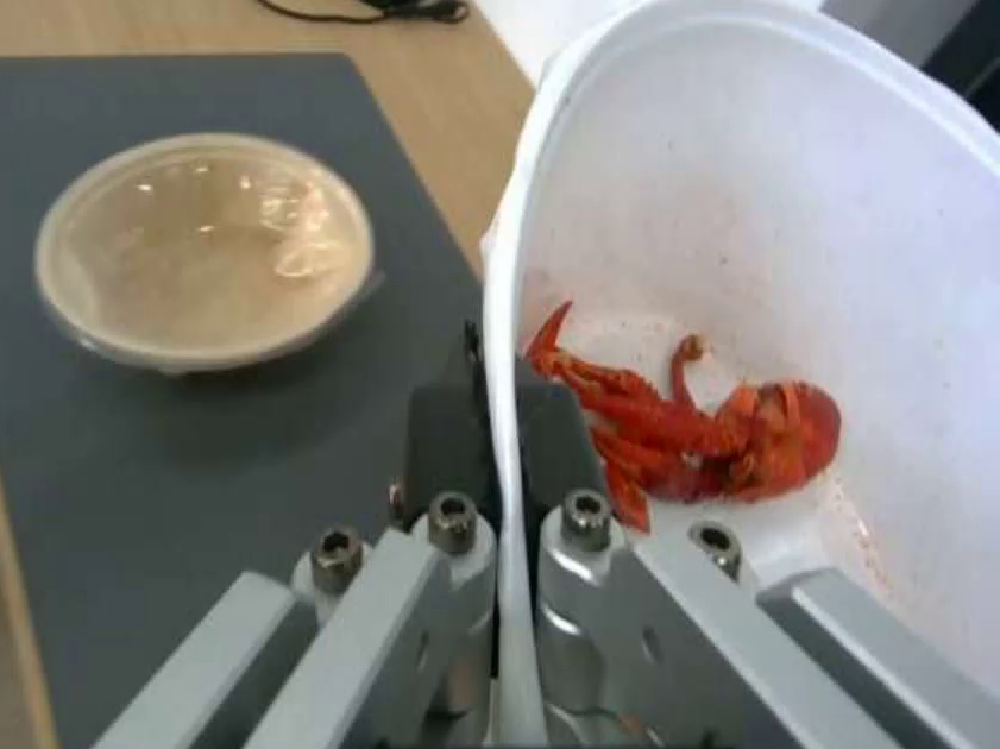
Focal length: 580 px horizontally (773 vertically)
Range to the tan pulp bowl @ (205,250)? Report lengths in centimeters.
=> It's roughly 42.6 centimeters from the lens.
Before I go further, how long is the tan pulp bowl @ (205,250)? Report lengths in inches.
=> Somewhere around 8.4 inches.
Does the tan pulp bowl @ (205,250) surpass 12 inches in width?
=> Nope
